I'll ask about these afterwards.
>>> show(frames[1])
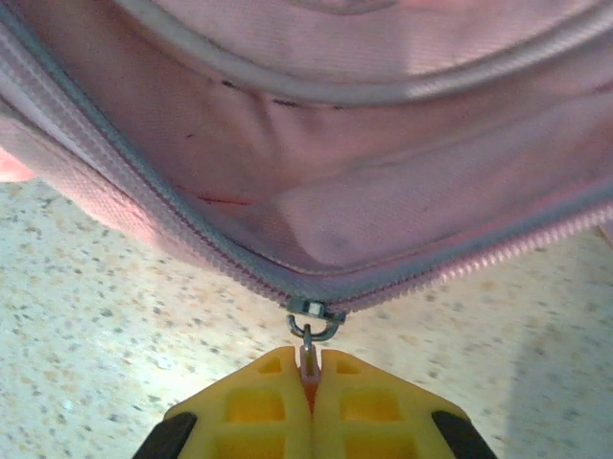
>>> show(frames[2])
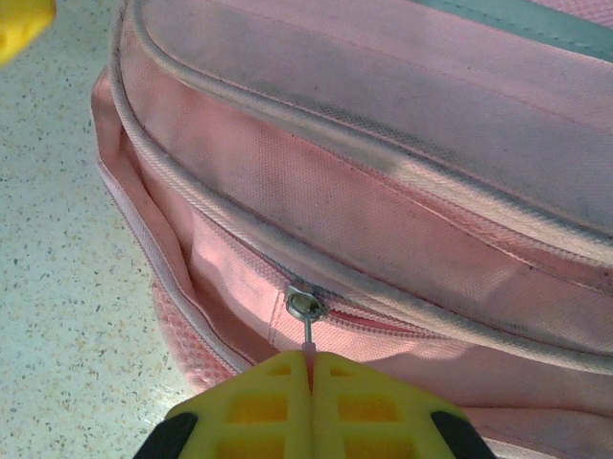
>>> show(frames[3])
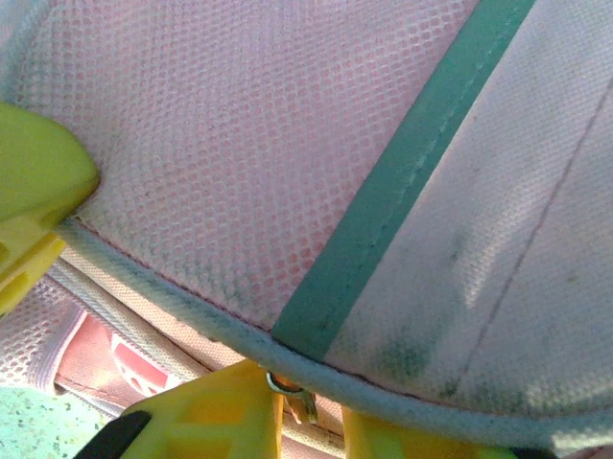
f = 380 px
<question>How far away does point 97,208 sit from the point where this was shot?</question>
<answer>It's 7.7 cm away.</answer>
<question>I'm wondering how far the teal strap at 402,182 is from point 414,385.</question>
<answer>Roughly 4.0 cm.</answer>
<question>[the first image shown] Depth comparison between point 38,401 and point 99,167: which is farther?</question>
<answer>That would be point 38,401.</answer>
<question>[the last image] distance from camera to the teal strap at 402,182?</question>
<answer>It's about 7.7 cm away.</answer>
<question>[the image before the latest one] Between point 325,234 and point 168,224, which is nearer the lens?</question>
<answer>Going with point 325,234.</answer>
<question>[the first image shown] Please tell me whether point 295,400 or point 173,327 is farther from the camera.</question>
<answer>My answer is point 173,327.</answer>
